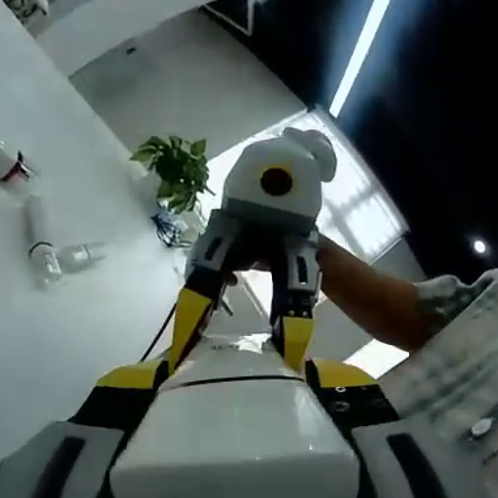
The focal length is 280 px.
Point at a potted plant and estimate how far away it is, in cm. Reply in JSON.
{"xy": [175, 160], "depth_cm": 110.2}
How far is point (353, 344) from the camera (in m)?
2.360
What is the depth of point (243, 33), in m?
2.848
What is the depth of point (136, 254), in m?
0.678
